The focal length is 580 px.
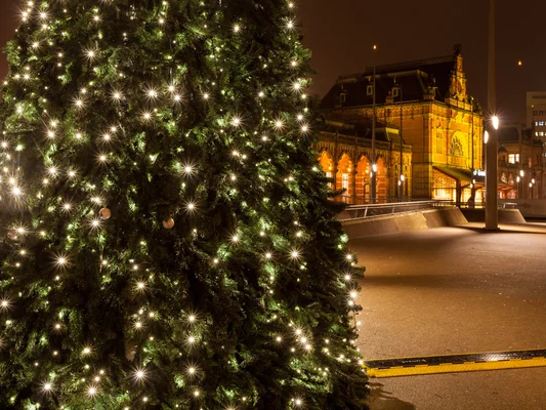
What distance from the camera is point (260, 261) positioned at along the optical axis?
3527 mm

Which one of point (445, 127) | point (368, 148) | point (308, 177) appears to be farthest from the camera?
point (445, 127)

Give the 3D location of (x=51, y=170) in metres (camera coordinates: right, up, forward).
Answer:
(-1.29, 0.20, 3.36)

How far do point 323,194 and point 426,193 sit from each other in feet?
207

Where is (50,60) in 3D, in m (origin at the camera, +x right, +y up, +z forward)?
(-1.34, 0.87, 3.46)

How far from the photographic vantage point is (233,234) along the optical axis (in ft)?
11.2

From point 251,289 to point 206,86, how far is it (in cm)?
125

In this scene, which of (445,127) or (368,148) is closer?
(368,148)

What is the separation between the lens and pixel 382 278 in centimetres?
1153

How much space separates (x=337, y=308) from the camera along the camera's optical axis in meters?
3.90

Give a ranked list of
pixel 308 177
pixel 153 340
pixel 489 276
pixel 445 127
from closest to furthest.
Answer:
pixel 153 340
pixel 308 177
pixel 489 276
pixel 445 127

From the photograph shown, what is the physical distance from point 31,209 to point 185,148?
3.23 ft

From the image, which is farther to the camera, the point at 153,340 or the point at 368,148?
the point at 368,148

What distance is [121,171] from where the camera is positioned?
3310 millimetres

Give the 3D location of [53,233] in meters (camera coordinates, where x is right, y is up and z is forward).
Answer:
(-1.26, -0.16, 3.31)

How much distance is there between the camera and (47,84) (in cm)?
347

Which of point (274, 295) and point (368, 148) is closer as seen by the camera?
point (274, 295)

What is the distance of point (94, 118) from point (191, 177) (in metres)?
0.65

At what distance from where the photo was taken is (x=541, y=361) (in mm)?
5893

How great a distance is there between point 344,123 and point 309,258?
52.8m

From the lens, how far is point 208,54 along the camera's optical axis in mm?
3533

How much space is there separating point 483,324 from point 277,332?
4.84 m

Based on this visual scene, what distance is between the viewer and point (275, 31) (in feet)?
12.4
